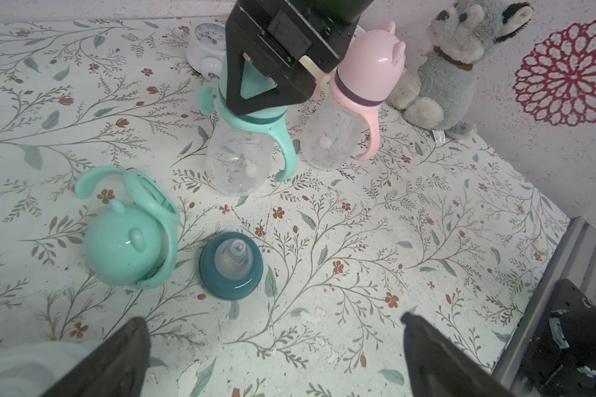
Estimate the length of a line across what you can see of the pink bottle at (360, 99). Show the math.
Actual size ~ 18.3 cm
Edge pixels: (325, 169), (394, 33)
Apparent size = sqrt((394 - 325)**2 + (169 - 33)**2) = 153 px
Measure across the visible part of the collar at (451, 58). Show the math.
Actual size ~ 7.3 cm
Edge pixels: (433, 49), (471, 69)
Apparent size = sqrt((471 - 433)**2 + (69 - 49)**2) = 43 px
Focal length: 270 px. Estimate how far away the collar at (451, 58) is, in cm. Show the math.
Depth = focal length * actual size / apparent size = 270 * 7.3 / 43 = 45.8 cm
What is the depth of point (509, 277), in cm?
39.8
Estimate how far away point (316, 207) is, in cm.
36.2
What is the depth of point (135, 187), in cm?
23.8
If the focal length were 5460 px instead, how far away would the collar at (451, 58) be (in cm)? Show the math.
Depth = focal length * actual size / apparent size = 5460 * 7.3 / 43 = 926.9 cm
